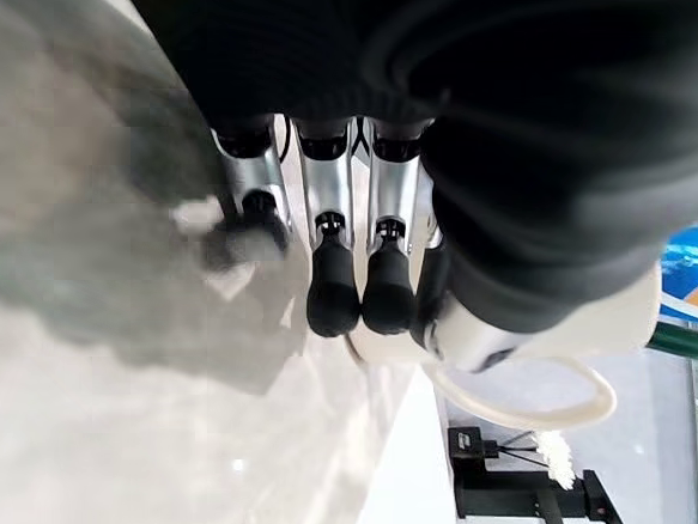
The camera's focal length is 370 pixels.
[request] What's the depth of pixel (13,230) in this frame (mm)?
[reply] 79 millimeters.
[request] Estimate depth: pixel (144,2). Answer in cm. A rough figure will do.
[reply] 7 centimeters.
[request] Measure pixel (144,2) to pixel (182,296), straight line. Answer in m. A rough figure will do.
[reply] 0.07 meters.
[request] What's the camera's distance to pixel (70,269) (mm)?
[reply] 87 millimeters.
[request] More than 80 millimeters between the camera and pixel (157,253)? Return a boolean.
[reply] True
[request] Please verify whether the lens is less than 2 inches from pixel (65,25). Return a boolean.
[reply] False
